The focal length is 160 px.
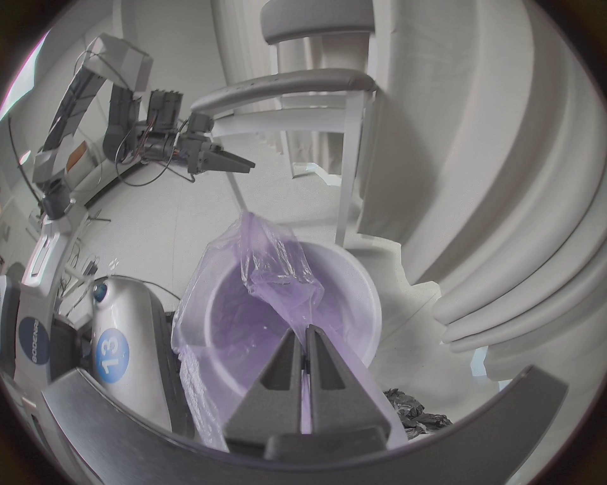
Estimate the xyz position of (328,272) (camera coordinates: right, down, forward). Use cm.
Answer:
(4.2, 4.9, 27.3)

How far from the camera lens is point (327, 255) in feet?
0.820

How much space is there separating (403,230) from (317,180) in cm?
48.6

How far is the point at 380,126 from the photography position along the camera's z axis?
0.265m

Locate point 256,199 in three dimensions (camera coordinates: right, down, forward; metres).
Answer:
(-0.219, -0.205, 0.727)

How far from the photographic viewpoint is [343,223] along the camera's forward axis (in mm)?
393

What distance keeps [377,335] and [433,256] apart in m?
0.250

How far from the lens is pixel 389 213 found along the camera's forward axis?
1.382 ft

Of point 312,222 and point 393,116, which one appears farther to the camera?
point 312,222

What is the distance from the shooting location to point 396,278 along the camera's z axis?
1.437 ft

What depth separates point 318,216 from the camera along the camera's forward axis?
2.027 feet

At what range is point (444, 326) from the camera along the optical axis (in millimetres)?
330

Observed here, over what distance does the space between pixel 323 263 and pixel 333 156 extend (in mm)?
590

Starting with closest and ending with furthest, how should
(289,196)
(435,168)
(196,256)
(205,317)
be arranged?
(205,317) → (435,168) → (196,256) → (289,196)

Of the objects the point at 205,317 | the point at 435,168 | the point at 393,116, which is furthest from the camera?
the point at 435,168

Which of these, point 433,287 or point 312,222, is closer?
point 433,287

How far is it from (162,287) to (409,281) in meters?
0.815

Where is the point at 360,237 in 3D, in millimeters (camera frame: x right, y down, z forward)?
(194, -21, 541)

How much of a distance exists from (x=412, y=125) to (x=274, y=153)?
3.201 ft

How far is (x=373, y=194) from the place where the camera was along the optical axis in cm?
39.7

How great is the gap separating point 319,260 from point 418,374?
385 mm

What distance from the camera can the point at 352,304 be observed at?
9.38 inches

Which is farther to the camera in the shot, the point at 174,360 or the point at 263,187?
the point at 263,187
